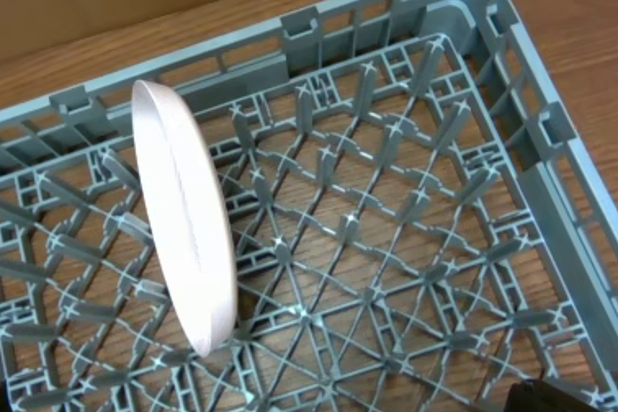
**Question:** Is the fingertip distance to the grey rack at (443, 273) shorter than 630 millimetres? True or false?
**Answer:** true

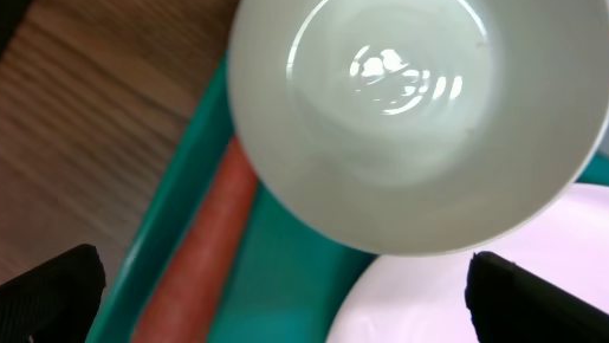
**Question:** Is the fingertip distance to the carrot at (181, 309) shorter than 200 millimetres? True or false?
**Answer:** true

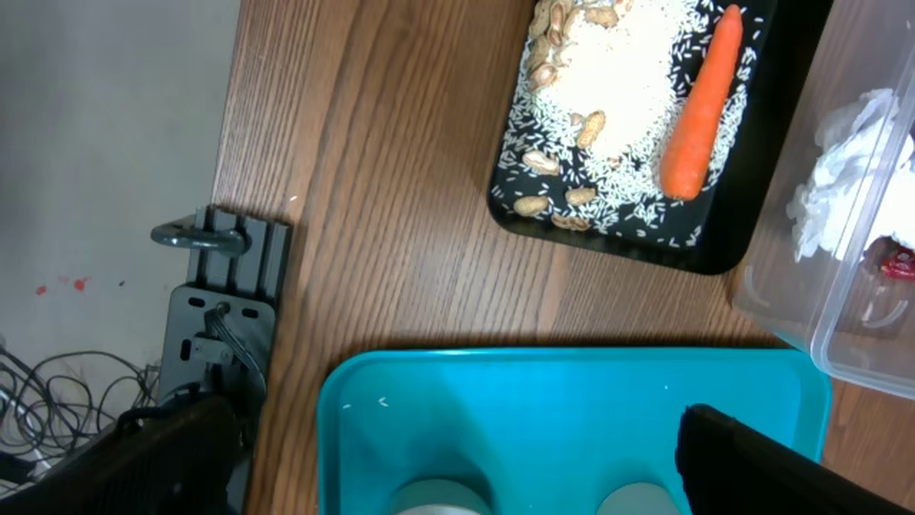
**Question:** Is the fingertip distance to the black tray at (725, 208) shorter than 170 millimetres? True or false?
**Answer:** false

